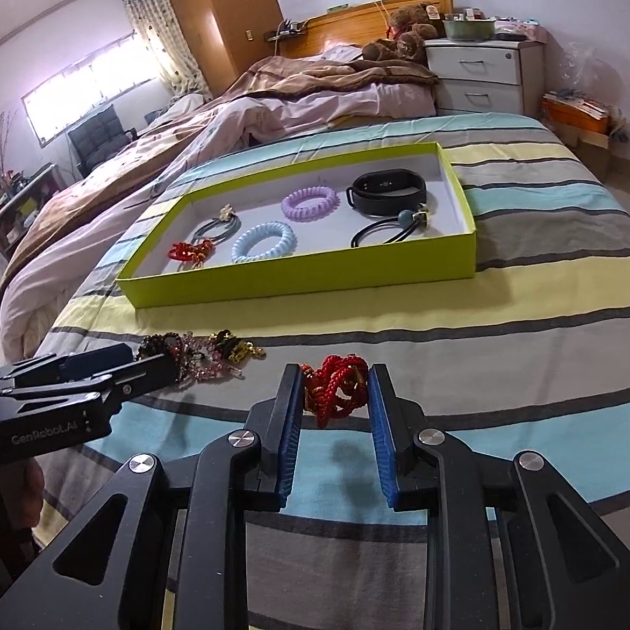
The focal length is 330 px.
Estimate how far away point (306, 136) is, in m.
0.45
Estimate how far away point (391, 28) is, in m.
1.28
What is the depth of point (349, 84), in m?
1.03
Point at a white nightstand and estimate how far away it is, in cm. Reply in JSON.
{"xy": [491, 75], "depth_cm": 91.4}
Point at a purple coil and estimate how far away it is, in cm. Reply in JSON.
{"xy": [300, 213], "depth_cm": 27.9}
